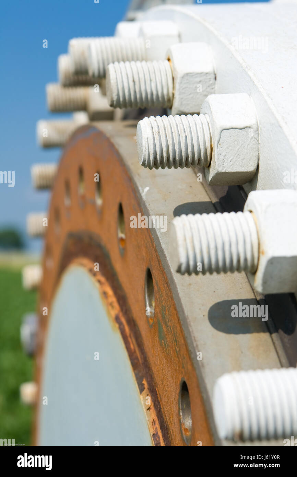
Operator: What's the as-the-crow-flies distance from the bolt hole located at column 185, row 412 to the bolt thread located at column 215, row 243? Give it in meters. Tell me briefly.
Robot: Around 0.099m.
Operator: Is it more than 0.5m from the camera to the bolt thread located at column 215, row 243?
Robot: Nope.
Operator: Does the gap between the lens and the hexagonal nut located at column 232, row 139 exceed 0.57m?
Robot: Nope.
